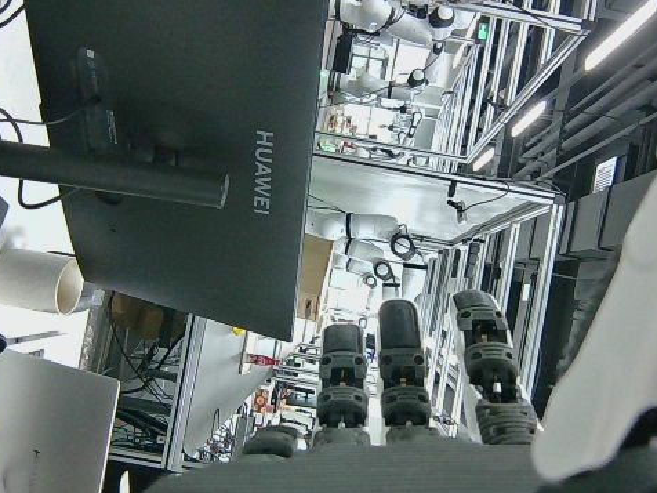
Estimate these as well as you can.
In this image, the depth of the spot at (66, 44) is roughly 27.4 in.
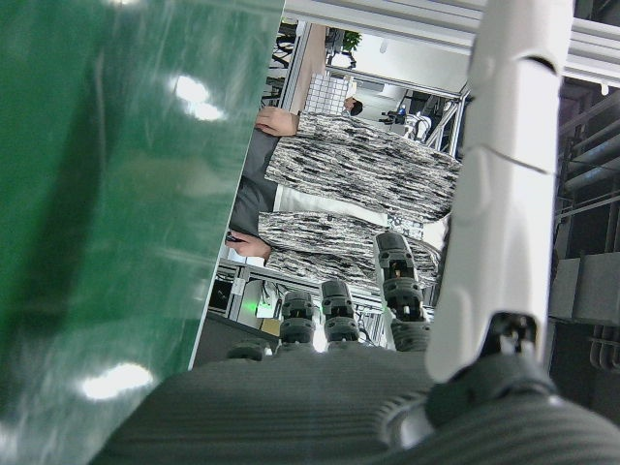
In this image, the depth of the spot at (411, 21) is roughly 20.3 in.
